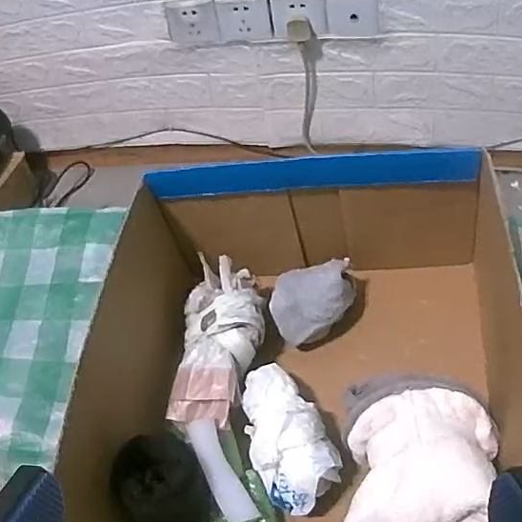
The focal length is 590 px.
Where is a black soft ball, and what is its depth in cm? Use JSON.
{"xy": [161, 487], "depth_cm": 30.4}
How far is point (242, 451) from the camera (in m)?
0.355
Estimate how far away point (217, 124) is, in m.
1.023
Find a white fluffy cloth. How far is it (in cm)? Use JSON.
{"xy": [419, 477], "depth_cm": 26.9}
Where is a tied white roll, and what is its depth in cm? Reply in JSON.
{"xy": [218, 325], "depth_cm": 36.9}
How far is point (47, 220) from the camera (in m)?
0.499
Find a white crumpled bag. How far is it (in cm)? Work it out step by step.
Pixel: (291, 439)
Edges: (250, 457), (322, 421)
Span in the image = √((322 − 250)² + (457 − 421)²) = 80 px
Physical span ≈ 4.5 cm
Distance = focal length × physical span ÷ span in the image = 590 × 4.5 ÷ 80 = 33.2 cm
